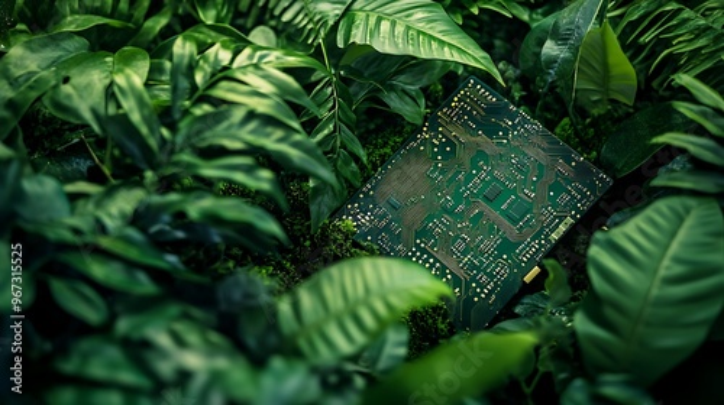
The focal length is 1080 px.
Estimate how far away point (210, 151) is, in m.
0.90
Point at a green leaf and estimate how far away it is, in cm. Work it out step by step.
Location: (354, 304)
Edges: (283, 333), (432, 275)
Size in the image = sqrt((432 - 283)^2 + (333 - 275)^2) = 160 px
Physical size ≈ 12.0 cm
Depth = focal length * physical size / size in the image = 1080 * 12.0 / 160 = 81.0 cm
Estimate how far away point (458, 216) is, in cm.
119.1
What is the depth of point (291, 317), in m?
0.81
